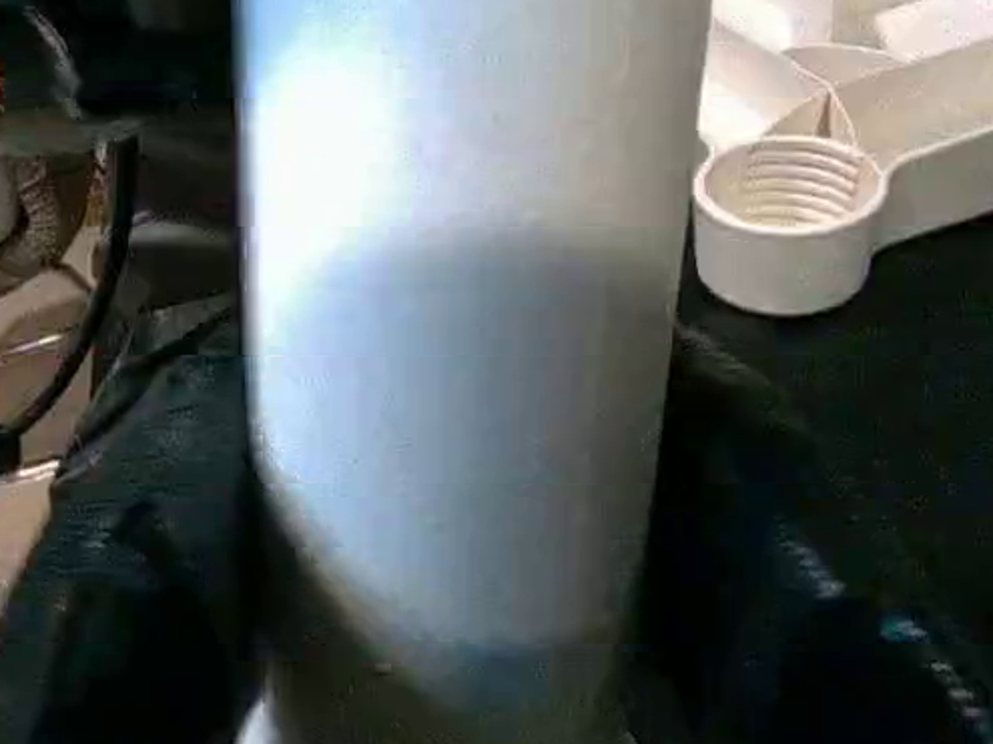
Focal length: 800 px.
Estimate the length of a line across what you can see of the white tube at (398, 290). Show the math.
True span ≈ 3.8 cm
Edges: (249, 290), (675, 290)
Apparent span = 675 − 249 = 426 px
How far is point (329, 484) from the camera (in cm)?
7.0
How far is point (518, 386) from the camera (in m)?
0.066
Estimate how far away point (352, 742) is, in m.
0.079
